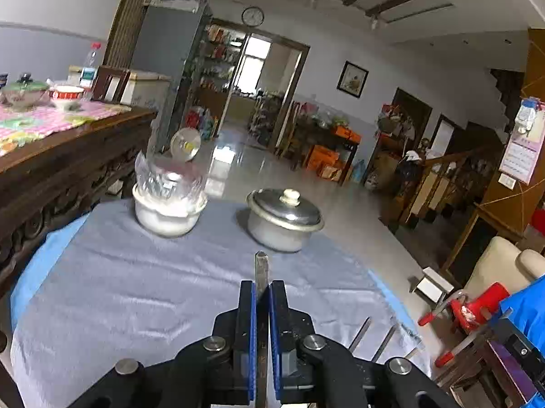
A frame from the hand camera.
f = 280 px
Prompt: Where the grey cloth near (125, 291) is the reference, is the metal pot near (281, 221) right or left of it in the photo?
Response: right

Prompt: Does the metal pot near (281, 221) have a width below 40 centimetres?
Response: yes

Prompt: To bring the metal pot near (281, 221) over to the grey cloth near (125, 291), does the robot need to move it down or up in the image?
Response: down

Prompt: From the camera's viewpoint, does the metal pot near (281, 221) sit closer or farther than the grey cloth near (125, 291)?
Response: farther

